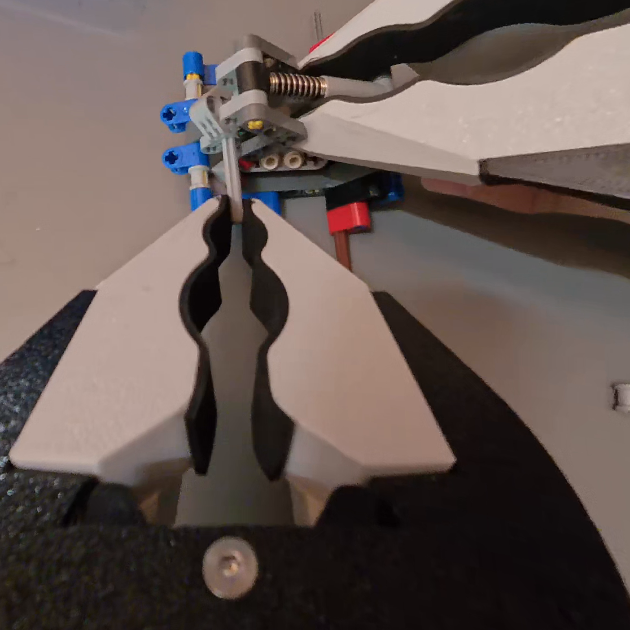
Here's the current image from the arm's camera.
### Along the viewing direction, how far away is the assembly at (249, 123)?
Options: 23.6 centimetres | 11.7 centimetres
11.7 centimetres

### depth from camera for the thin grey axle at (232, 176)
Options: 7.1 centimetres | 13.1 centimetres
13.1 centimetres

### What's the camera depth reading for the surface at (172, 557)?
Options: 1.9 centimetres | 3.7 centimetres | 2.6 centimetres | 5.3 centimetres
5.3 centimetres

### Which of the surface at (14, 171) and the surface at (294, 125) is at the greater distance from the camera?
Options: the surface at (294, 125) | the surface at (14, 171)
the surface at (14, 171)

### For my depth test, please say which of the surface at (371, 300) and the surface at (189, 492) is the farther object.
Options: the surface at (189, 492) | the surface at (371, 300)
the surface at (189, 492)

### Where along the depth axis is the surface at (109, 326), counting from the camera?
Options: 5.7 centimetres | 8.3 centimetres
8.3 centimetres

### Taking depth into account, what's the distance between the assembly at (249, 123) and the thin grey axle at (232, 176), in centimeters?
1.9 centimetres.

